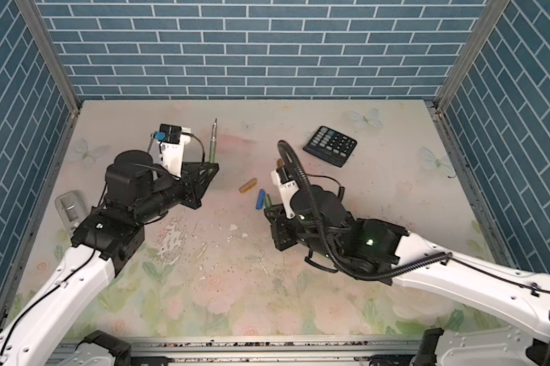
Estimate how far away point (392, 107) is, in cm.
124.2
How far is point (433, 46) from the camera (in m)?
1.11
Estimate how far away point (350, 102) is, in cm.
124.9
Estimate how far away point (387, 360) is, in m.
0.74
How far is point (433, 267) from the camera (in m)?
0.50
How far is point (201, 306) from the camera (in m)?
0.84
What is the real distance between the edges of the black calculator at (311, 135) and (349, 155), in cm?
12.1
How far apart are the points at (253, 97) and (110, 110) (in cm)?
45.8
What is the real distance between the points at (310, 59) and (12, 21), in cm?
79.6
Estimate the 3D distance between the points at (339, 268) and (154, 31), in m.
0.80
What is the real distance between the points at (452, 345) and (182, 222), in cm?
61.4
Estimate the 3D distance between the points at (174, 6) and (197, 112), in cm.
33.8
